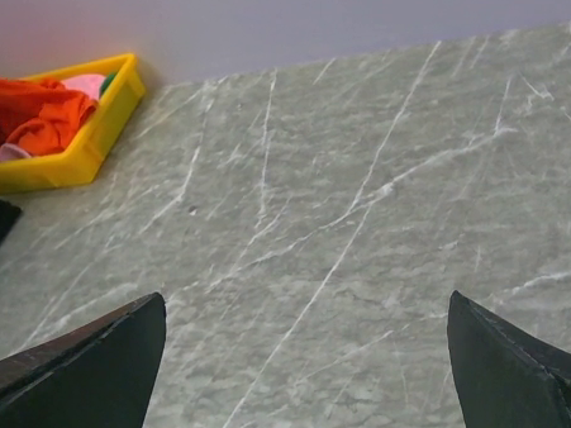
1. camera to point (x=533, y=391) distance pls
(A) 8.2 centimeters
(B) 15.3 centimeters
(A) 8.2 centimeters
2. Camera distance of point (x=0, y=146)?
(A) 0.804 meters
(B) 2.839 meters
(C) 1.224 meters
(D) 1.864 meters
(A) 0.804 meters
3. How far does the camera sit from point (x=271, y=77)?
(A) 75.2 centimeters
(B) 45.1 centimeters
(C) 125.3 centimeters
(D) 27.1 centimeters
(A) 75.2 centimeters
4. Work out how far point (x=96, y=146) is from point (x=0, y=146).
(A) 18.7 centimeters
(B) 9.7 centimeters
(A) 18.7 centimeters
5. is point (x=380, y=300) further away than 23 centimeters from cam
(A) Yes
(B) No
(A) Yes
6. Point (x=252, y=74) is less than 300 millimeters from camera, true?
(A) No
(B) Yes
(A) No
